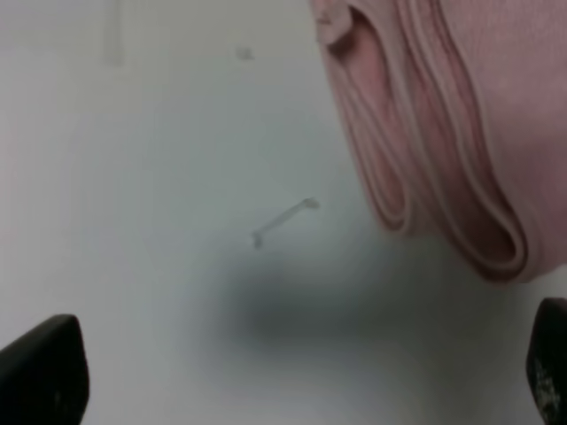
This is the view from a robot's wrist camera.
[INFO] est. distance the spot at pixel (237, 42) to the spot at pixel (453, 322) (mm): 175
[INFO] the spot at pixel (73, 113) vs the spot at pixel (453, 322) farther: spot at pixel (453, 322)
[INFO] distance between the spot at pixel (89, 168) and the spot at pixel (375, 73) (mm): 131
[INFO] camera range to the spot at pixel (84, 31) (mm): 225
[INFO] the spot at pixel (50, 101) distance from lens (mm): 223
